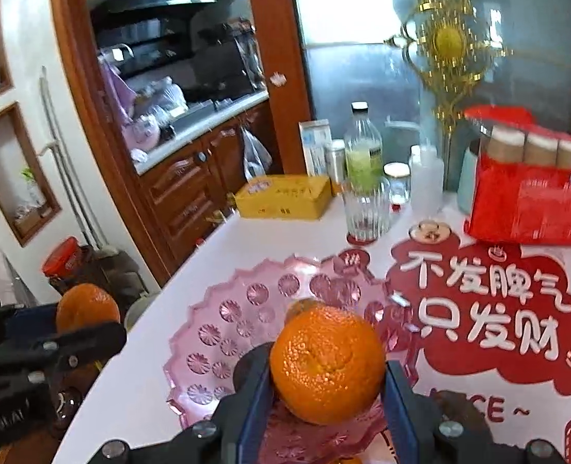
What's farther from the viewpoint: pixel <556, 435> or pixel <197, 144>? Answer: pixel <197, 144>
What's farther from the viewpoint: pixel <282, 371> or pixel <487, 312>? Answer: pixel <487, 312>
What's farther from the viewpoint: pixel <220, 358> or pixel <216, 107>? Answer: pixel <216, 107>
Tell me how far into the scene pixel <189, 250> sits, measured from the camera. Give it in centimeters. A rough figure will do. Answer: 156
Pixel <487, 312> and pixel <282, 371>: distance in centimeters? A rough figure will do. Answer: 37
